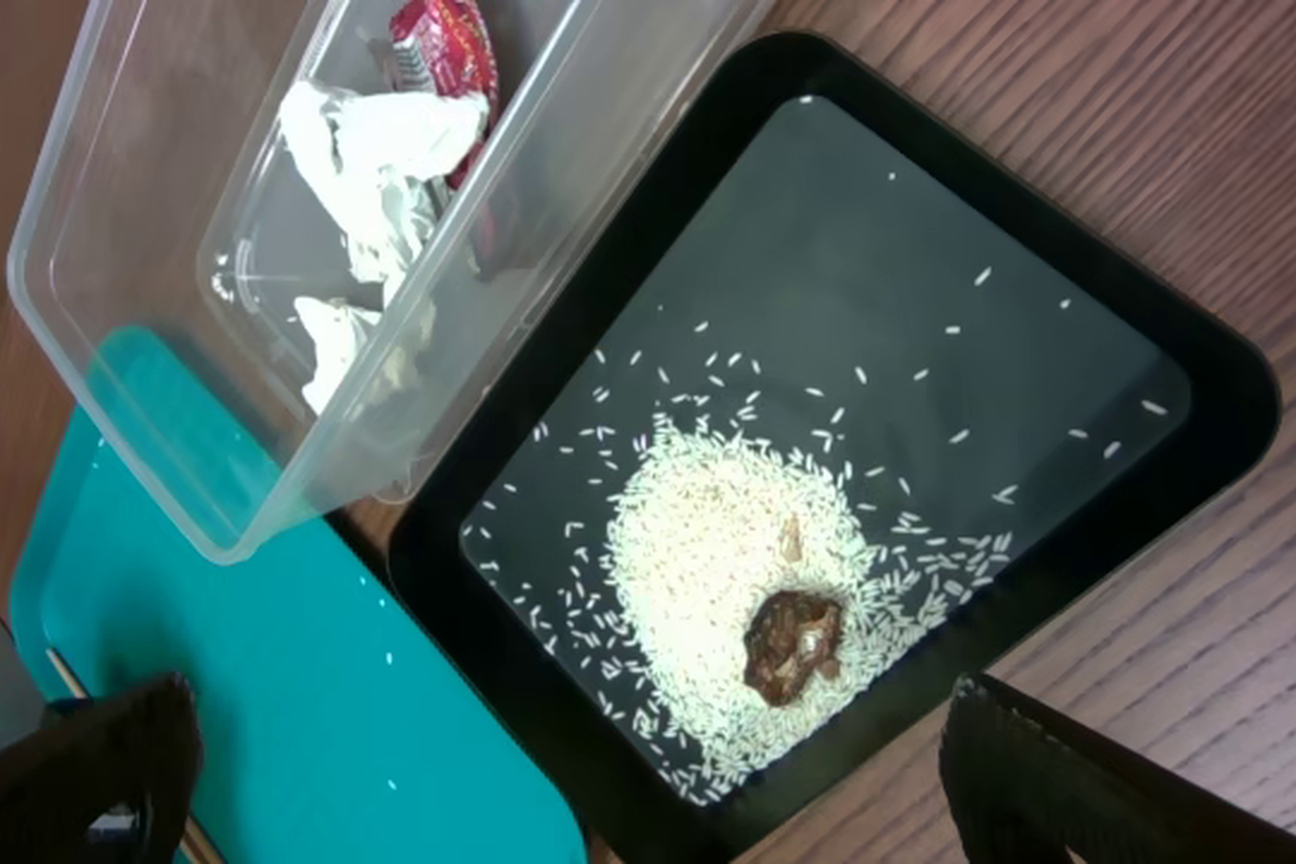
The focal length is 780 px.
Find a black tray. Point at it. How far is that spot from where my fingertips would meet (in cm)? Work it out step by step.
Where the fingertips would meet: at (565, 715), depth: about 9.5 cm
Black tray: at (1210, 375), depth: about 22.8 cm
Ahead = object depth - fingertip depth = 22.8 - 9.5 = 13.3 cm
Right of the fingertips: about 19.1 cm
Down from the fingertips: about -5.1 cm
Total distance = sqrt(ahead^2 + right^2 + down^2) = sqrt(13.3^2 + 19.1^2 + (-5.1)^2) = 23.8 cm
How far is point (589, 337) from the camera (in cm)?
32.5
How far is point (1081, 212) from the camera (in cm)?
24.0
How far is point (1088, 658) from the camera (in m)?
0.25
